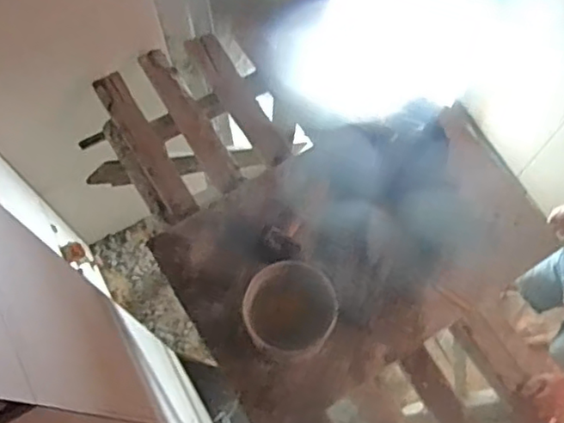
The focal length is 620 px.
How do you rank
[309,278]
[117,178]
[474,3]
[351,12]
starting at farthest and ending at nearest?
[351,12] → [474,3] → [117,178] → [309,278]

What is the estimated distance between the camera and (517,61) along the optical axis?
93.95 inches

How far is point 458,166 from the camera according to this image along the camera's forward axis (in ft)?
4.665

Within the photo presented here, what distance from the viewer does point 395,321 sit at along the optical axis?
4.436ft

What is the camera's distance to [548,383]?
128.2 centimetres

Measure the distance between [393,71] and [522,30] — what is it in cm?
58.1

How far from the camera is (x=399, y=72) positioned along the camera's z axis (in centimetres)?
269.6

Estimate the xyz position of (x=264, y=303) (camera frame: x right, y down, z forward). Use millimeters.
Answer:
(-34, 177, 1210)

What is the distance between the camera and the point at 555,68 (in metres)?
2.307

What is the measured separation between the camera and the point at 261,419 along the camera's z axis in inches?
50.07

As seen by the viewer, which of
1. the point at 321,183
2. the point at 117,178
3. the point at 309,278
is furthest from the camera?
the point at 117,178

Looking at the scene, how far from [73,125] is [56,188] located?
0.248 meters

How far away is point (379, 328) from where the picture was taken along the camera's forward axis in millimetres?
1348

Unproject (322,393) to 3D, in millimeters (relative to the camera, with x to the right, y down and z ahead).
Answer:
(85, 377, 1294)

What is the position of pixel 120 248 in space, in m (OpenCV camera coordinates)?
(-0.620, 0.141, 2.405)

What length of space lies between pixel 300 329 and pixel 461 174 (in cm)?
51.0

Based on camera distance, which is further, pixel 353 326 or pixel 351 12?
pixel 351 12

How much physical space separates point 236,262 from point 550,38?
1.575 meters

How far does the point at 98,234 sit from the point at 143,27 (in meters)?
0.934

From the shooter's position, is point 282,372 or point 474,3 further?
point 474,3

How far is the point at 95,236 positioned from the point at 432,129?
138.0cm

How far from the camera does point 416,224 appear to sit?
138.7cm
